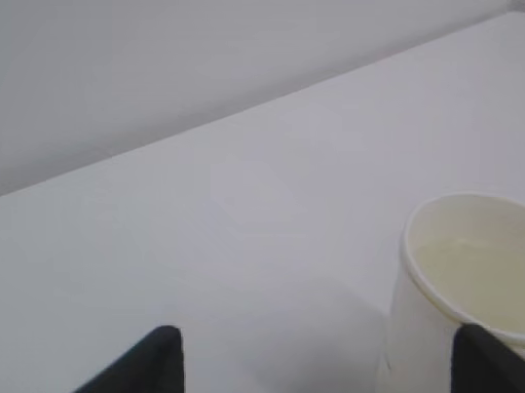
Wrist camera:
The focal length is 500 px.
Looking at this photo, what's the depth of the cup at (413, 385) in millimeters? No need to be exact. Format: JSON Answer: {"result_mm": 190}
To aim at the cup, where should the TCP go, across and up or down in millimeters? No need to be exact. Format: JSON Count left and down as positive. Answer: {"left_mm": -36, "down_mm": 50}
